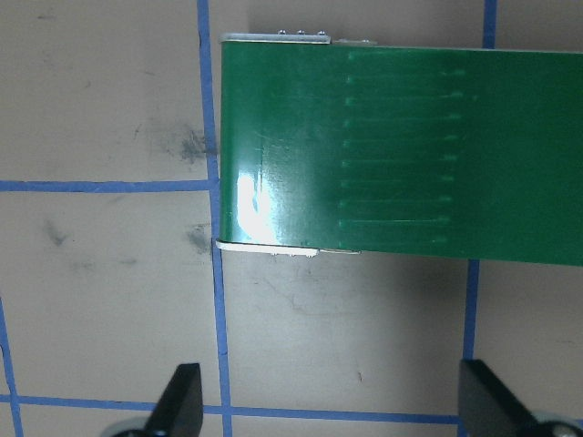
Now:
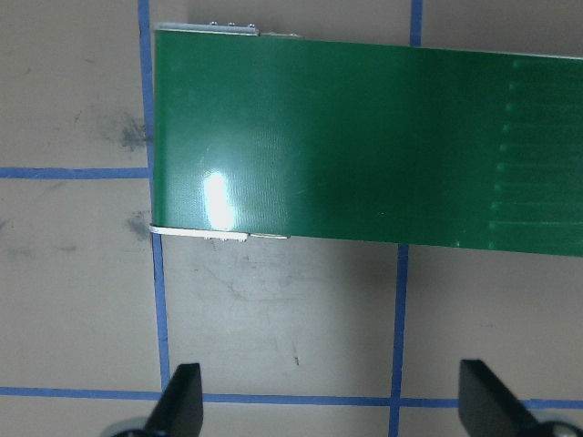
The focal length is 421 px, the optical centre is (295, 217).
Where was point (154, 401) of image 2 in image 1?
[213, 414]
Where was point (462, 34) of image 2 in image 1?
[540, 33]
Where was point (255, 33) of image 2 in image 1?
[327, 41]
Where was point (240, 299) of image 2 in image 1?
[301, 313]
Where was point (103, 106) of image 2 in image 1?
[162, 118]
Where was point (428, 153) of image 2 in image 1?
[511, 163]
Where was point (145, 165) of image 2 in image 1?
[205, 177]
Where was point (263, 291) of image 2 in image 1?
[325, 305]
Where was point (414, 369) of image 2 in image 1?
hidden
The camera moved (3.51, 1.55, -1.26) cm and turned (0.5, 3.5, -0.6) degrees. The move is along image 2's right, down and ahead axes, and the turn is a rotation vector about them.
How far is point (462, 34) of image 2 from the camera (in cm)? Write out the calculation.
Same point in image 1: (540, 33)
Lens distortion: small
With the camera's turn undone = (540, 33) rotated by (-0.5, -3.5, 0.6) degrees = (508, 46)
Parallax in x = 508 - 462 = 46 px
Pixels from centre = 508 - 295 = 213 px
Depth = (focal length × move right - pixels from centre × move ahead) / parallax = (421 × 3.51 - 213 × (-1.26)) / 46 = (1477.71 - (-268.38)) / 46 = 1746.09 / 46 = 38.0 cm
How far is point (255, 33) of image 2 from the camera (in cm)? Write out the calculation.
Same point in image 1: (327, 41)
Lens distortion: small
With the camera's turn undone = (327, 41) rotated by (-0.5, -3.5, 0.6) degrees = (303, 46)
Parallax in x = 303 - 255 = 48 px
Pixels from centre = 303 - 295 = 8 px
Depth = (focal length × move right - pixels from centre × move ahead) / parallax = (421 × 3.51 - 8 × (-1.26)) / 48 = (1477.71 - (-10.08)) / 48 = 1487.79 / 48 = 31.0 cm
